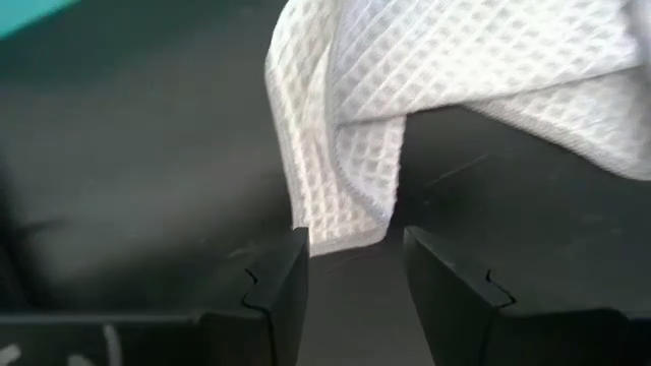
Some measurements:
How far do the fingertips need to slide left or right to match up with the towel near (x=534, y=61)? No need to be exact.

Just about 73 mm to the right.

Along the approach vector, what's the offset from the TCP to the towel near (x=534, y=61)? No need to be exact.

Roughly 44 mm ahead of the tips.

